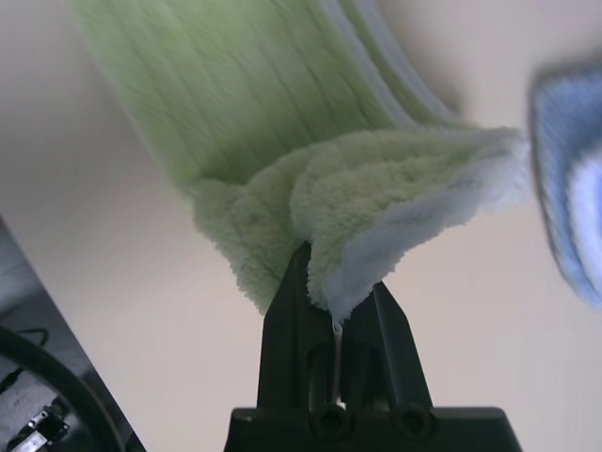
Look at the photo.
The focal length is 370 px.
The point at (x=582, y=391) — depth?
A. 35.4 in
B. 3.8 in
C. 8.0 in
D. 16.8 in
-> C.
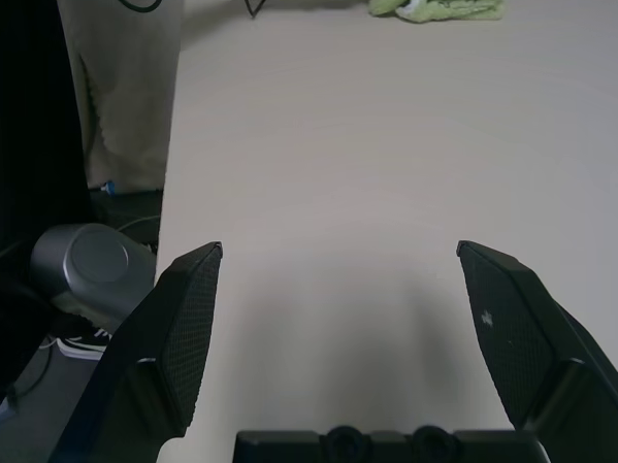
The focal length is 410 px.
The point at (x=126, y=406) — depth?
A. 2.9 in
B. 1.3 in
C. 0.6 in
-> A.
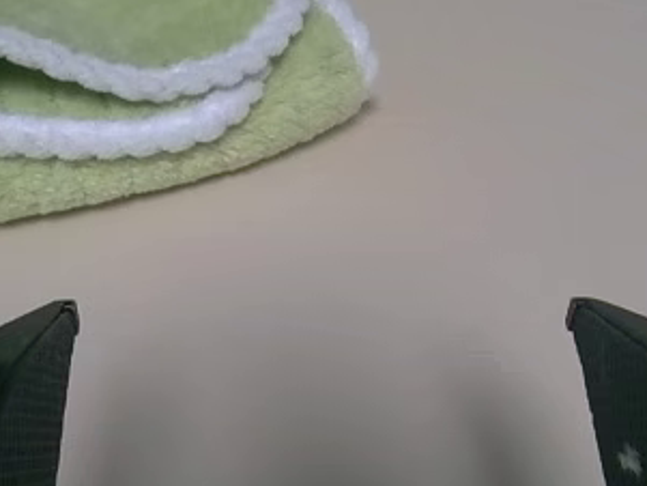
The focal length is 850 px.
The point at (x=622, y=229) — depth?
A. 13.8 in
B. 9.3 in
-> B.
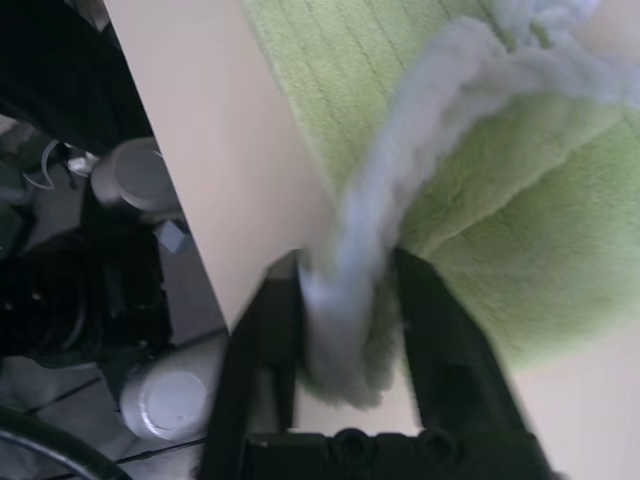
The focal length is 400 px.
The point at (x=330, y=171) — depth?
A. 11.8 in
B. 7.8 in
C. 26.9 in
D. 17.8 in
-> B.
